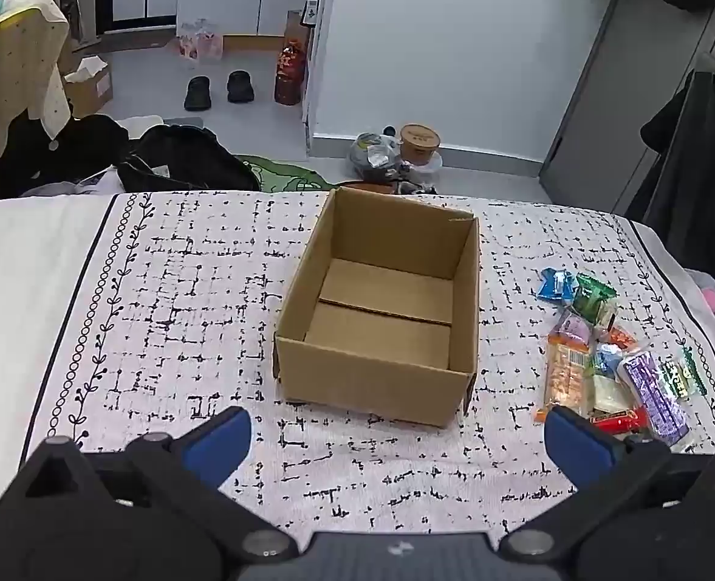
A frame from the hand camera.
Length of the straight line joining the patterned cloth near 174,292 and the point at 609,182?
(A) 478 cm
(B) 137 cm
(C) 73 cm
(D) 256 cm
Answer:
B
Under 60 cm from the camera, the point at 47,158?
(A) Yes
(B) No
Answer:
B
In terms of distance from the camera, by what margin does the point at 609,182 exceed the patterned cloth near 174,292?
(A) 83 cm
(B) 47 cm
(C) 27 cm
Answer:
A
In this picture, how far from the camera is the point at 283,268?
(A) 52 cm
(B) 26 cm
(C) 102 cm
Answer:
A
